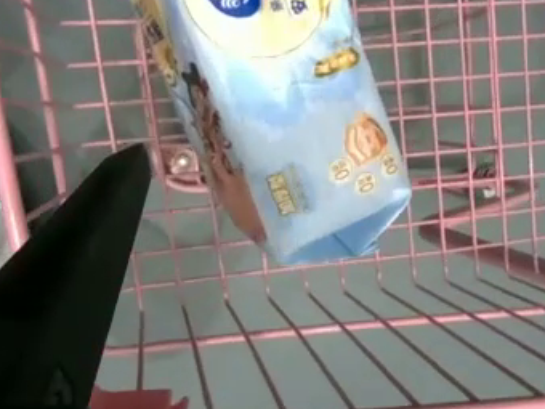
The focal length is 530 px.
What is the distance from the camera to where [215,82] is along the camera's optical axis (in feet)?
0.695

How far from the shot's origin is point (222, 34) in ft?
0.685

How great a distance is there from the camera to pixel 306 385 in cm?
102.3

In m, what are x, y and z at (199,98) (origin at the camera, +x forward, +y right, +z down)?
(0.230, -0.032, -0.046)

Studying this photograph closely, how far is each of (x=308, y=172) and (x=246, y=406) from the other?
89.1cm

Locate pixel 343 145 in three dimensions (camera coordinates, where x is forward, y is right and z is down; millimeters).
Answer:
(223, 30, -25)

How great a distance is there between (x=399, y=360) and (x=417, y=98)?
509 mm

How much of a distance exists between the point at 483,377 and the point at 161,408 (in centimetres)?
101.5

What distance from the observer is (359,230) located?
0.231 m

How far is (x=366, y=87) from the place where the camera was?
22.3 centimetres

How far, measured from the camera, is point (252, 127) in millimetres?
215

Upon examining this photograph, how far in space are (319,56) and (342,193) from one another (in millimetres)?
58

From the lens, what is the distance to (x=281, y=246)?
0.221m

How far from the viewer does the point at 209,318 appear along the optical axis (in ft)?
3.143

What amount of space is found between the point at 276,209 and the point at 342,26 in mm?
81

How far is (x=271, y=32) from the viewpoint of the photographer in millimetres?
211

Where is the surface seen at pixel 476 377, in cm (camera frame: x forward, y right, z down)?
(106.5, 41.2, 35.1)

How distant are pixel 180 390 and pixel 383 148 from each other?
34.46 inches
